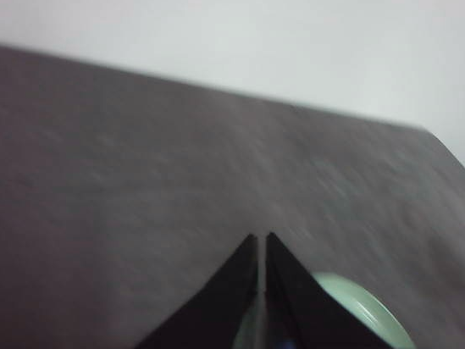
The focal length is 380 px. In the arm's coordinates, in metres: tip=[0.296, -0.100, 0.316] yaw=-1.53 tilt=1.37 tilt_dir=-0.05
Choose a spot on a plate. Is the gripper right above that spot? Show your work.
Plate: at (366, 312)
Spot straight below the gripper: below the picture
Offset right in the picture: about 0.268 m
Offset up in the picture: about 0.221 m
Picture right, in the arm's axes = (cos(yaw), sin(yaw)) = (cos(-1.53), sin(-1.53)) = (0.041, -0.999)
Picture up, in the arm's axes = (-sin(yaw), cos(yaw)) = (0.999, 0.041)
Move = offset right * picture right + offset up * picture up = 0.268 * (0.041, -0.999) + 0.221 * (0.999, 0.041) = (0.232, -0.259) m
Goal = tip + move = (0.296, -0.100) + (0.232, -0.259) = (0.528, -0.359) m
Length of the move = sqrt(0.232^2 + (-0.259)^2) = 0.348 m
Lined up (within 0.02 m)? 0.348 >= 0.02, so no
